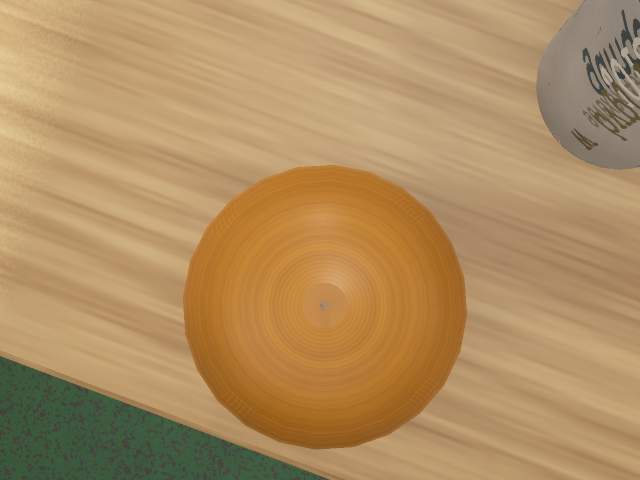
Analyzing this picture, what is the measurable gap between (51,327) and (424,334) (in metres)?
0.132

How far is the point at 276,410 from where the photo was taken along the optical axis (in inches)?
11.12

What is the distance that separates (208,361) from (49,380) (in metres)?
0.972

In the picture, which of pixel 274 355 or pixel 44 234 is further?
pixel 44 234

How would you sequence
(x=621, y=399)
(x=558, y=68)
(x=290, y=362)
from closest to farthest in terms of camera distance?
(x=290, y=362), (x=558, y=68), (x=621, y=399)

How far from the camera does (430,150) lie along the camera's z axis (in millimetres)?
350

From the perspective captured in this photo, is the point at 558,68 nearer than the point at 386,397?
No

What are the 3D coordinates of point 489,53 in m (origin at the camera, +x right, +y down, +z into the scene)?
(0.055, -0.061, 0.352)

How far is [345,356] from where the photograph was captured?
273 millimetres

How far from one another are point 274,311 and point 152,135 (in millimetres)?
102

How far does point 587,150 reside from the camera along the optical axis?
330 millimetres

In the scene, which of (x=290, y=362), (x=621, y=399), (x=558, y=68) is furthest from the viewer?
(x=621, y=399)

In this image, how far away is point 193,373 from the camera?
0.346 meters

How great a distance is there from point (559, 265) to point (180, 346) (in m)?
0.125

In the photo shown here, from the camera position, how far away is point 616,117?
11.26 inches

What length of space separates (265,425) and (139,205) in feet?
0.313

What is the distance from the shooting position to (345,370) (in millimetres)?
274

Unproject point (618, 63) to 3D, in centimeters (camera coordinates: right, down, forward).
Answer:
(7.2, -4.2, 26.0)

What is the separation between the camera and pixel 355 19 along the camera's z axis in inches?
13.88

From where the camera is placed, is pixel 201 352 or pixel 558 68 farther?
pixel 558 68

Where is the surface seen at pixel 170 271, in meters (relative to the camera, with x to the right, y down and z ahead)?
(-0.048, 0.010, 0.348)

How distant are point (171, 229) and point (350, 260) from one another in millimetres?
93

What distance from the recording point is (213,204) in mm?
349
